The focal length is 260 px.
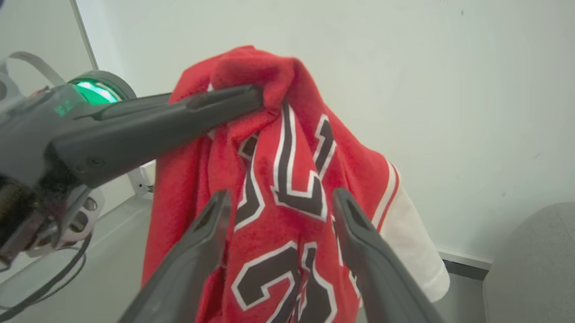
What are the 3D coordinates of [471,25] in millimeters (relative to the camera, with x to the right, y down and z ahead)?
(307, -228, 434)

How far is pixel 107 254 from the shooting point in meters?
0.79

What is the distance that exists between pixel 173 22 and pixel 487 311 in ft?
3.12

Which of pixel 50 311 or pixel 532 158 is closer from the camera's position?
pixel 532 158

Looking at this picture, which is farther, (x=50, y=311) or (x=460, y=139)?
(x=50, y=311)

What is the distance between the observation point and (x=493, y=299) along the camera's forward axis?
394 mm

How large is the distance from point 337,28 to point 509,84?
0.33 meters

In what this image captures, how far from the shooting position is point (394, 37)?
1.619 ft

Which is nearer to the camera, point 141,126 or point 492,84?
point 141,126

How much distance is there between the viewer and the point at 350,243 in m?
0.08

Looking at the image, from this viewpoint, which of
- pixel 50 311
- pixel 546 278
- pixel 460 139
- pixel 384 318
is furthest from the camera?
pixel 50 311

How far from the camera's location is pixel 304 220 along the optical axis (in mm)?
109

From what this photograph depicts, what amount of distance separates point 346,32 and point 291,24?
0.396ft

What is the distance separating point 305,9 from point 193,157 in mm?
532

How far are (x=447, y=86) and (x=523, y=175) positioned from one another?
0.23m

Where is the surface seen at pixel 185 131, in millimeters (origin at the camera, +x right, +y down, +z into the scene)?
(-42, -12, 107)

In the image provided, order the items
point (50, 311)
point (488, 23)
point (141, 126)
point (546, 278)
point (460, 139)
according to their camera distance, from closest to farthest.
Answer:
point (141, 126) → point (546, 278) → point (488, 23) → point (460, 139) → point (50, 311)

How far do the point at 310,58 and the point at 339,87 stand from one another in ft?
0.29

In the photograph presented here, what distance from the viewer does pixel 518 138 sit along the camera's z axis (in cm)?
45.8

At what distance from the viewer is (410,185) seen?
0.58 meters

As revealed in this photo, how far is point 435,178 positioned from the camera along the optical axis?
0.55 meters

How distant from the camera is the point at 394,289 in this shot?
6.2 centimetres

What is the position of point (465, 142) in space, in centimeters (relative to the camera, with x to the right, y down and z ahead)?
(35.4, -3.8, 50.1)
